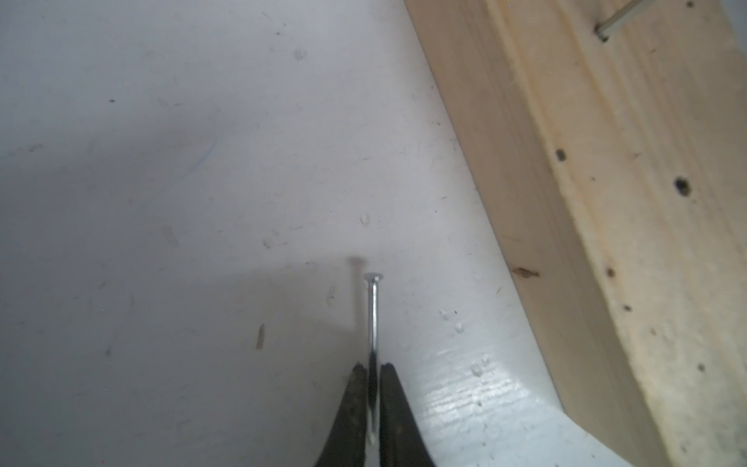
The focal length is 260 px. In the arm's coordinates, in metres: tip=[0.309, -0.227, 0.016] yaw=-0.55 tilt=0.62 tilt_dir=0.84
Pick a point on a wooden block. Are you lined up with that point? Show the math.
Wooden block: at (603, 133)
Going straight down, the gripper lands at: (370, 371)
Error right in the image: about 0.062 m
Error up in the image: about 0.072 m
Image right, in the arm's axes = (cos(yaw), sin(yaw)) = (cos(-0.55), sin(-0.55)) = (0.853, -0.523)
Image up, in the arm's axes = (-sin(yaw), cos(yaw)) = (0.523, 0.853)
Move = error right * image right + error up * image up = 0.062 * (0.853, -0.523) + 0.072 * (0.523, 0.853) = (0.091, 0.029) m
New position = tip + move = (0.309, -0.227) + (0.091, 0.029) = (0.400, -0.198) m
Distance to move = sqrt(0.091^2 + 0.029^2) = 0.096 m
Lined up (within 0.02 m)? 0.096 >= 0.02, so no
